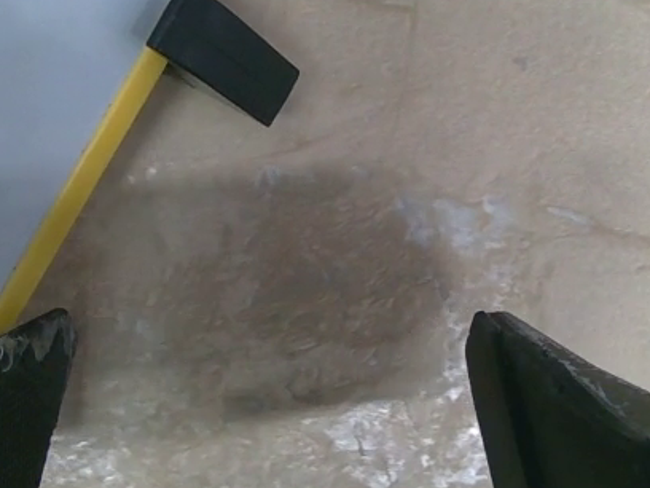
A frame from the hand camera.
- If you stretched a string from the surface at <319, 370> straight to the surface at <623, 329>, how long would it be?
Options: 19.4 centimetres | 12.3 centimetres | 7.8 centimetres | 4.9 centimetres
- 7.8 centimetres
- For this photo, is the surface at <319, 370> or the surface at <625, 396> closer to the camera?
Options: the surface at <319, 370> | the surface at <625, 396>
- the surface at <625, 396>
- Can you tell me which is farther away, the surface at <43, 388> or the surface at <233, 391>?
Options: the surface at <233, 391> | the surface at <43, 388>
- the surface at <233, 391>
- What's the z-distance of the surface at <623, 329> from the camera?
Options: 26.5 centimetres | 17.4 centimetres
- 17.4 centimetres
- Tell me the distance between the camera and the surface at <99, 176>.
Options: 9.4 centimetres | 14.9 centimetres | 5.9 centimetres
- 14.9 centimetres
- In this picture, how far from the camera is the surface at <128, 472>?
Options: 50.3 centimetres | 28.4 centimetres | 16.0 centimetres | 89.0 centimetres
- 16.0 centimetres
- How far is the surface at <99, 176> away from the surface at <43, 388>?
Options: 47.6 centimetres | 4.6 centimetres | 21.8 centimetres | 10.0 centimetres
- 4.6 centimetres
